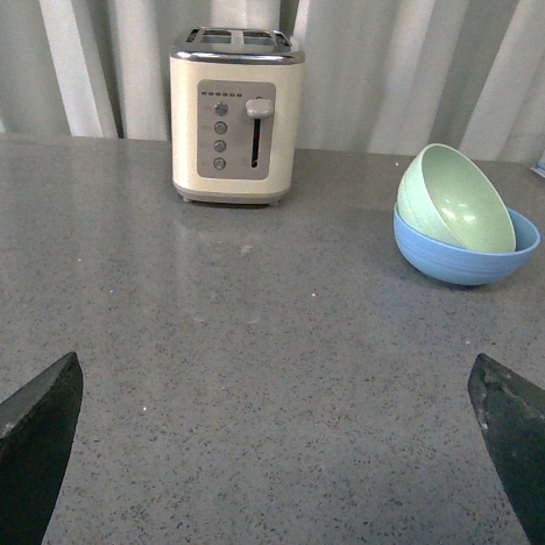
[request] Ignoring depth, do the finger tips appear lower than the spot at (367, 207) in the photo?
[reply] yes
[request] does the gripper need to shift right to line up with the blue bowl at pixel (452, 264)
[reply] yes
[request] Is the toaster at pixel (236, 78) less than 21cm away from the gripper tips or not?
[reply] no
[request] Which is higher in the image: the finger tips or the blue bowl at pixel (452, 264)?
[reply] the blue bowl at pixel (452, 264)
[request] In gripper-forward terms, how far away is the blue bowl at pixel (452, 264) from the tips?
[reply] 301mm
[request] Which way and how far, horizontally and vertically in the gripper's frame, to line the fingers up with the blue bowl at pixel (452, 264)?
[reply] 202mm to the right, 141mm down
